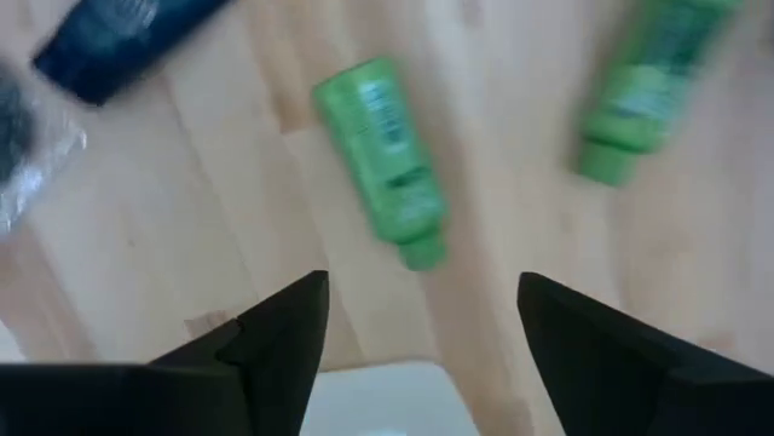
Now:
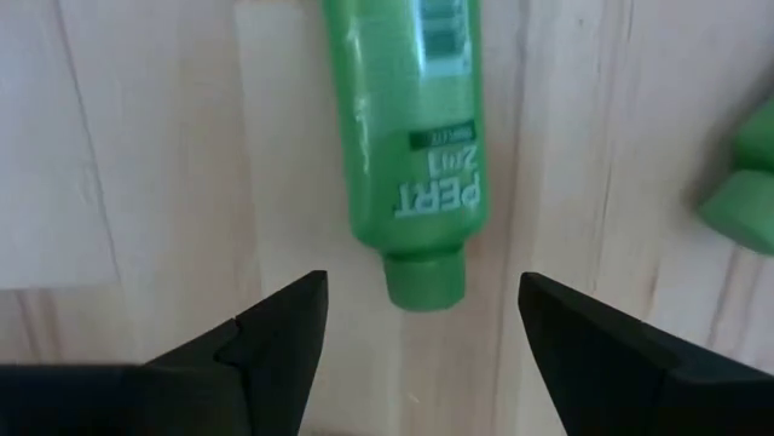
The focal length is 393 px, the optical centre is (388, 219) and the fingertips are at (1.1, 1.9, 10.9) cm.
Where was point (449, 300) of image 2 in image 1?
[440, 259]
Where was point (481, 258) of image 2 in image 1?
[452, 227]
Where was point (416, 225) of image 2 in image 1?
[408, 225]
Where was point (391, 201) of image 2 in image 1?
[390, 215]
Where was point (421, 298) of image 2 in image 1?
[422, 263]
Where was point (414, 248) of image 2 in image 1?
[411, 236]
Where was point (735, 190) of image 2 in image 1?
[595, 158]
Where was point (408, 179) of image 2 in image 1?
[394, 203]
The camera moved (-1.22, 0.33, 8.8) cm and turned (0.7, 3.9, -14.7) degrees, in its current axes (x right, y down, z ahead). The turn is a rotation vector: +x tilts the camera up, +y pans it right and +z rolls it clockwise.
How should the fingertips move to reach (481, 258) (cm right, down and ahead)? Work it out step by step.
Match in image 1: (452, 227)
Lens distortion: small
Corrected for the turn = (452, 227) rotated by (-0.7, -3.9, 14.7) degrees = (420, 244)
Parallax in x = 420 - 481 = -61 px
Pixels from centre = 420 - 388 = 32 px
Depth = (focal length * move right - pixels from centre * move ahead) / parallax = (393 * (-1.22) - 32 * 8.8) / (-61) = (-479.46 - 281.6) / (-61) = -761.06 / (-61) = 12.5 cm
Right of the camera = (x - centre x) * depth / focal length = (481 - 388) * 12.5 / 393 = 3.0 cm
Down from the camera = (y - centre y) * depth / focal length = (258 - 219) * 12.5 / 393 = 1.2 cm
From the fingertips = (right, down, depth) - fingertips = (3.0, 1.2, 12.5) - (1.1, 1.9, 10.9) = (1.9, -0.7, 1.6) cm
Would closing now pinch that exact spot? no
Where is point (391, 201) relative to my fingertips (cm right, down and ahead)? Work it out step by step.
Match in image 1: (390, 215)
Lens distortion: small
Corrected for the turn = (390, 215) rotated by (-0.7, -3.9, 14.7) degrees = (364, 217)
Parallax in x = 364 - 391 = -27 px
Pixels from centre = 364 - 388 = -24 px
Depth = (focal length * move right - pixels from centre * move ahead) / parallax = (393 * (-1.22) - (-24) * 8.8) / (-27) = (-479.46 - (-211.2)) / (-27) = -268.26 / (-27) = 9.9 cm
Right of the camera = (x - centre x) * depth / focal length = (391 - 388) * 9.9 / 393 = 0.1 cm
Down from the camera = (y - centre y) * depth / focal length = (201 - 219) * 9.9 / 393 = -0.5 cm
From the fingertips = (right, down, depth) - fingertips = (0.1, -0.5, 9.9) - (1.1, 1.9, 10.9) = (-1.0, -2.4, -1.0) cm
Would closing now pinch that exact spot? no
